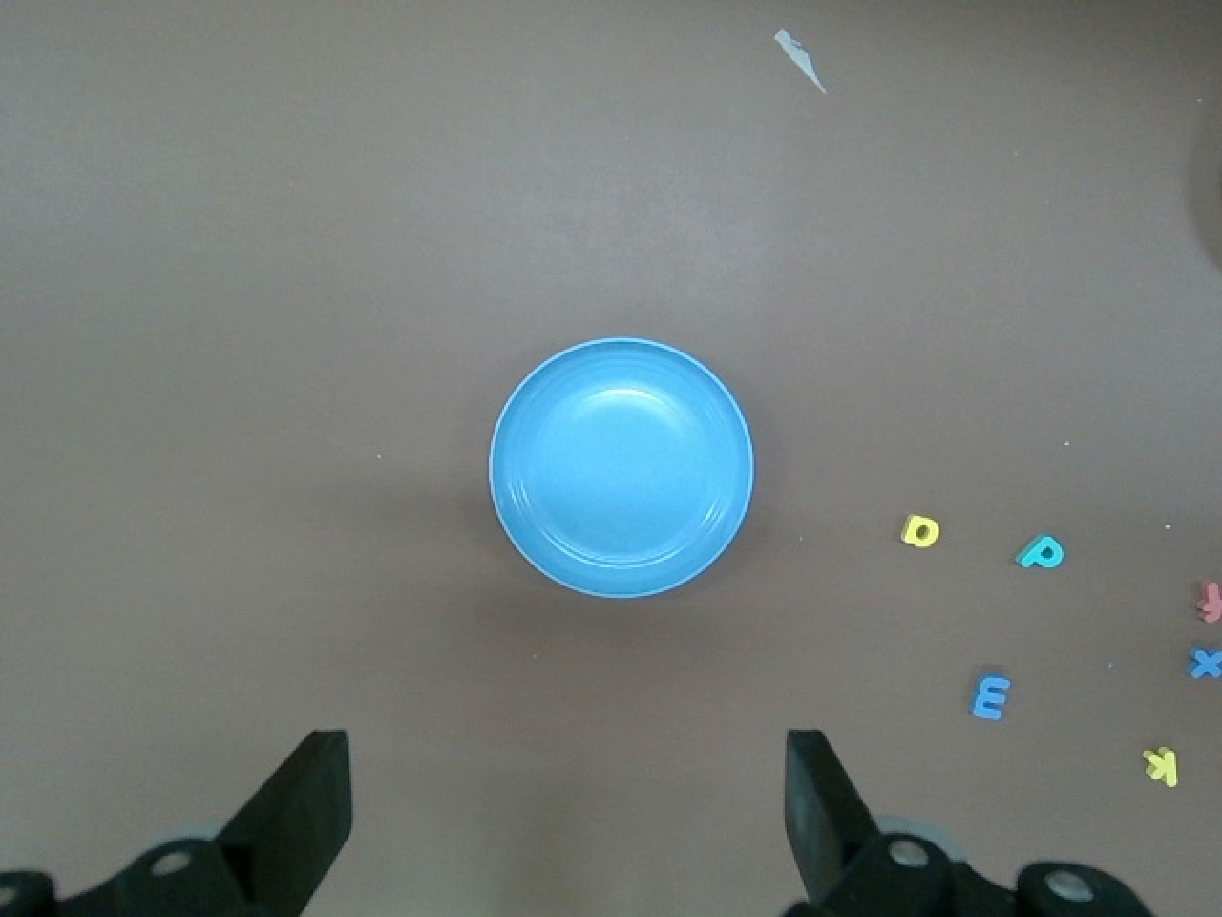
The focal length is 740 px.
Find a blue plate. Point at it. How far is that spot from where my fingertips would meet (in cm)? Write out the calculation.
Where the fingertips would meet: pixel (570, 746), depth ~ 16.4 cm
Blue plate: pixel (621, 469), depth ~ 57.0 cm
Forward = object depth - fingertip depth = 57.0 - 16.4 = 40.6 cm
Right of the fingertips ~ 1.4 cm
Down from the fingertips ~ -6.1 cm
Total distance = sqrt(forward**2 + right**2 + down**2) = sqrt(40.6**2 + 1.4**2 + (-6.1)**2) = 41.1 cm
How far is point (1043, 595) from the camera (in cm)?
59.6
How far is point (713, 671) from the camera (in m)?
0.604
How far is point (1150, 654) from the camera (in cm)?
60.6
